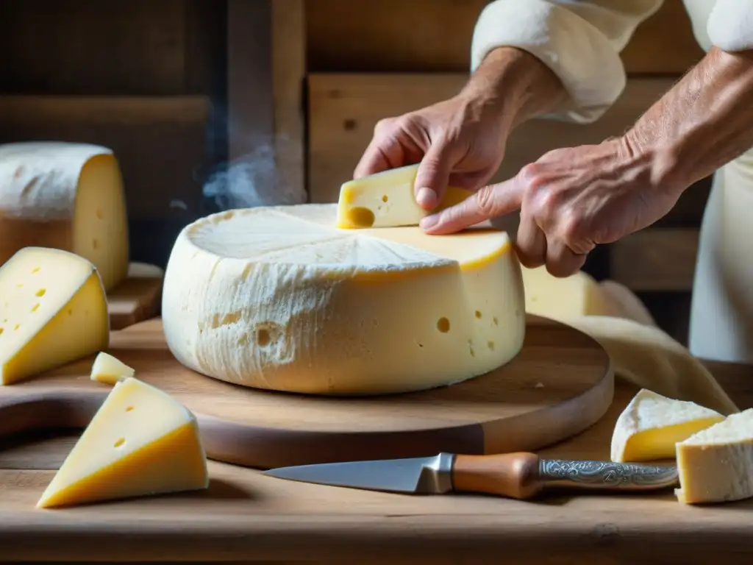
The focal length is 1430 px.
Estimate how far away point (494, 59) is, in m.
1.29
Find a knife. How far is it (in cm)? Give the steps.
Position in the image: (483, 473)
Edge pixels: (263, 473), (676, 476)
Apparent size = √((676 - 263)² + (476 - 473)²) = 413 px
Real size ≈ 26.1 cm
Depth = focal length × real size / apparent size = 1430 × 26.1 / 413 = 90.4 cm
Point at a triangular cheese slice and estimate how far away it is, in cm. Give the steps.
Position in the image: (131, 449)
Edge pixels: (37, 504), (195, 421)
Apparent size = √((195 - 37)² + (504 - 421)²) = 178 px
Real size ≈ 11.3 cm
Depth = focal length × real size / apparent size = 1430 × 11.3 / 178 = 90.8 cm
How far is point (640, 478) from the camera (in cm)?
90.5
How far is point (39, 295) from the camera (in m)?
1.10
